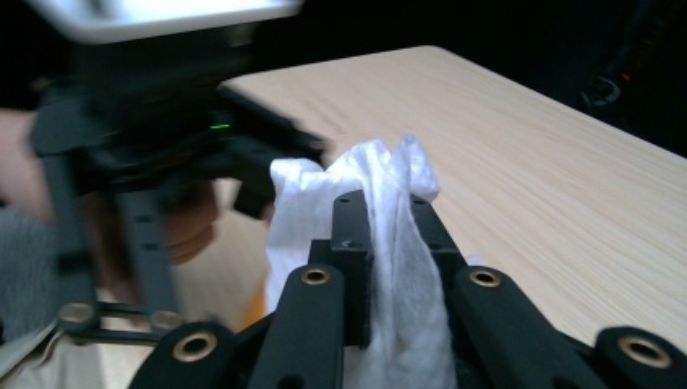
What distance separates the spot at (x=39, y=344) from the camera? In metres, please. Around 0.27 m.
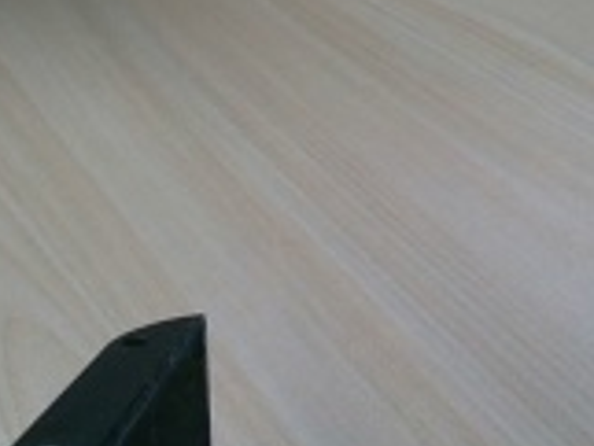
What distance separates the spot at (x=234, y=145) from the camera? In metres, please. Around 0.23 m.
